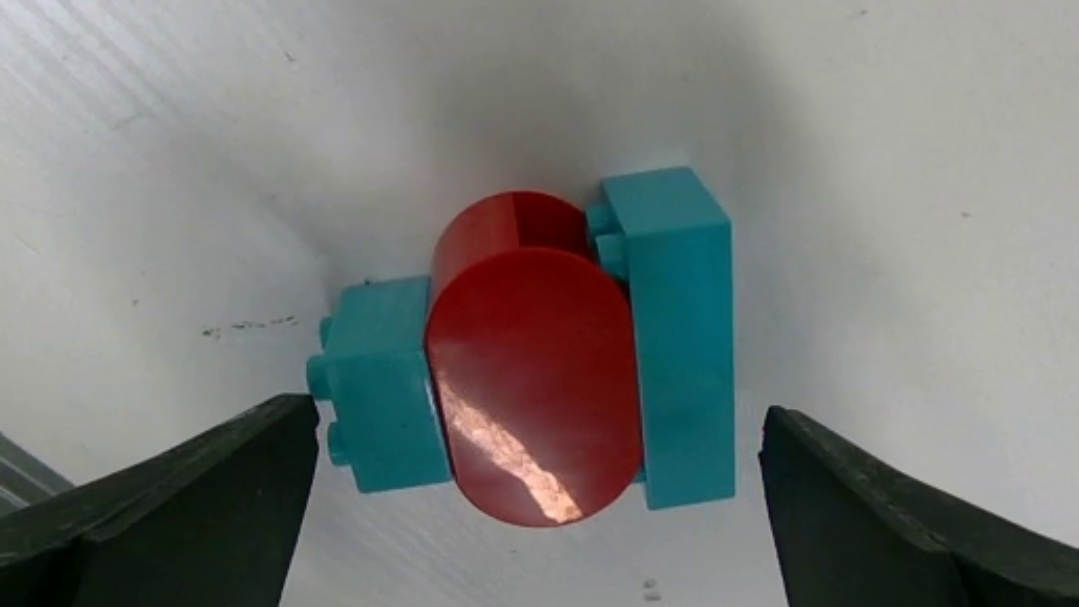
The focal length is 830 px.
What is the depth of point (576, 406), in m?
0.157
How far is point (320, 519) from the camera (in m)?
0.204
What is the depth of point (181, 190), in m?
0.162
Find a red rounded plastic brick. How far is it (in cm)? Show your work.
Location: (536, 374)
Edge pixels: (515, 191), (547, 525)
Size in pixels = √((547 - 515)² + (525 - 191)²) = 336 px
True size ≈ 6.8 cm
Depth = focal length × true size / size in pixels = 830 × 6.8 / 336 = 16.8 cm
